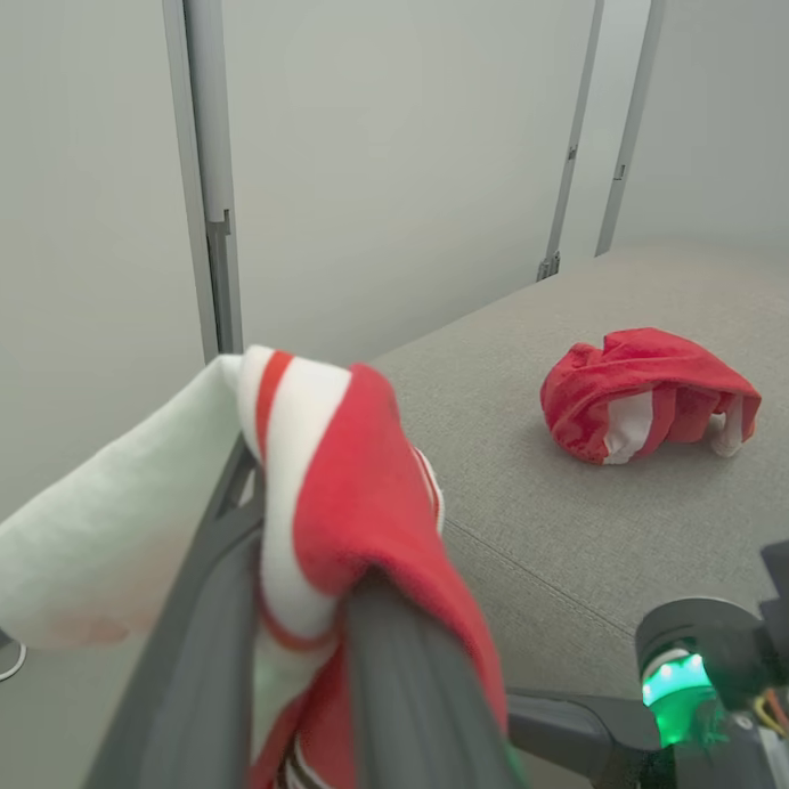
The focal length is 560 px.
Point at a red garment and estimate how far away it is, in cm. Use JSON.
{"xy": [636, 395], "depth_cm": 41.2}
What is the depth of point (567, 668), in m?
0.382
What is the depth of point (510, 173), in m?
1.217
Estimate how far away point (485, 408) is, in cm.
55.3
